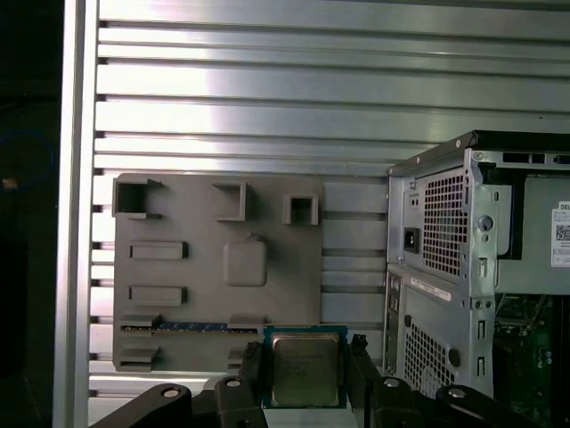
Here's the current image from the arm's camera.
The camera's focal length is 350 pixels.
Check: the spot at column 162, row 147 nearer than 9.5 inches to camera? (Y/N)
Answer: N
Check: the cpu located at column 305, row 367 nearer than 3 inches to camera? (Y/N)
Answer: N
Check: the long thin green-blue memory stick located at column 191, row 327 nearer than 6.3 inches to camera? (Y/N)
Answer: N
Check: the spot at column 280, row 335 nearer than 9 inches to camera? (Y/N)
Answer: Y
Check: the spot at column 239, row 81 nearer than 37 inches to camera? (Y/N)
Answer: Y
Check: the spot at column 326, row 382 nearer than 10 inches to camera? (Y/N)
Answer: Y
